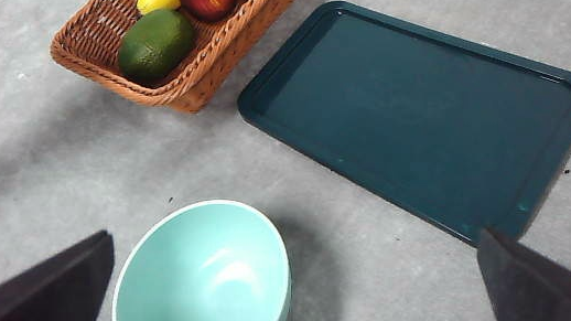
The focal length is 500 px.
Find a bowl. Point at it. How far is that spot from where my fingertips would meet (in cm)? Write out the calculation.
Where the fingertips would meet: pixel (299, 244), depth ≈ 12.3 cm
Bowl: pixel (204, 292), depth ≈ 37.0 cm
Forward = object depth - fingertip depth = 37.0 - 12.3 = 24.7 cm
Right of the fingertips ≈ -6.8 cm
Down from the fingertips ≈ 9.5 cm
Total distance = √(forward² + right² + down²) = √(24.7² + (-6.8)² + 9.5²) = 27.3 cm
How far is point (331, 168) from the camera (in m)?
0.41
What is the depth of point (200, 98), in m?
0.47
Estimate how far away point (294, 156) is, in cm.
42.6
